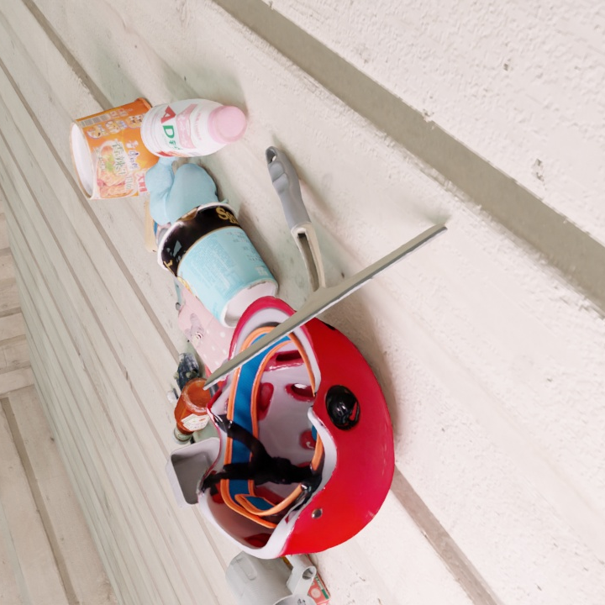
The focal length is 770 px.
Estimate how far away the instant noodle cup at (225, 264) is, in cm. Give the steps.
Endpoints: (165, 227), (235, 323)
Physical size: about 13.9 cm
Size in the image = sqrt((235 - 165)^2 + (323 - 227)^2) = 119 px
Depth = focal length * physical size / size in the image = 770 * 13.9 / 119 = 89.9 cm
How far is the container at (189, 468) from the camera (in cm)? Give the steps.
Endpoints: (211, 437), (181, 506)
Physical size: about 12.3 cm
Size in the image = sqrt((211 - 181)^2 + (506 - 437)^2) = 75 px
Depth = focal length * physical size / size in the image = 770 * 12.3 / 75 = 126.3 cm
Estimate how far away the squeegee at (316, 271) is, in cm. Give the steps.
Endpoints: (203, 387), (445, 224)
Physical size: about 27.1 cm
Size in the image = sqrt((445 - 203)^2 + (387 - 224)^2) = 292 px
Depth = focal length * physical size / size in the image = 770 * 27.1 / 292 = 71.5 cm
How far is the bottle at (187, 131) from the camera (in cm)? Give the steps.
Endpoints: (140, 127), (246, 127)
Physical size: about 12.6 cm
Size in the image = 246 - 140 = 106 px
Depth = focal length * physical size / size in the image = 770 * 12.6 / 106 = 91.5 cm
